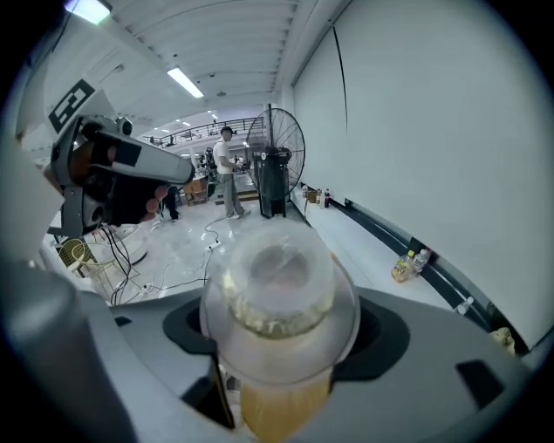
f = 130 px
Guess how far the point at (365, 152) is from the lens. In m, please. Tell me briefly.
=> The point at (365, 152) appears at a camera distance of 0.857 m.
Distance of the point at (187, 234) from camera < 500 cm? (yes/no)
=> yes
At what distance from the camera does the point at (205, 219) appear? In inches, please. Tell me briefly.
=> The z-distance from the camera to the point at (205, 219) is 105.1 in.
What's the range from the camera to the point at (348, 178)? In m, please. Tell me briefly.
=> The distance from the camera to the point at (348, 178) is 1.142 m.
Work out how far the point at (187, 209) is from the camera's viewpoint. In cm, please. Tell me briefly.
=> Looking through the camera, the point at (187, 209) is about 336.1 cm away.
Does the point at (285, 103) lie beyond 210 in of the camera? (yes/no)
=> no
